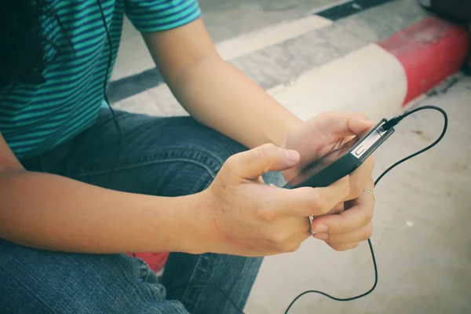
- Based on this photo, what's the distance between the black phone case at (342, 164) and the smartphone at (341, 159) (meters)?
- Estimated: 0.004 m.
